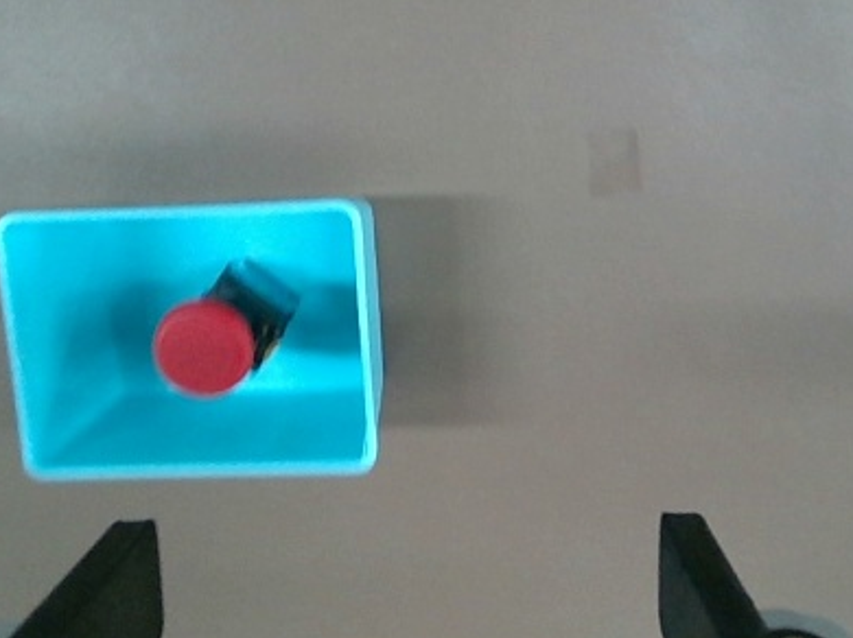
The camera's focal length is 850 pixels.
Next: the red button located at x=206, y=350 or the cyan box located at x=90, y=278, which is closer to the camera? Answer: red button
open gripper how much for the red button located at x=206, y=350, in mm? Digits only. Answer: 37
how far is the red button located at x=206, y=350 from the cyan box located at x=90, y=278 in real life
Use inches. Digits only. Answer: 3.8
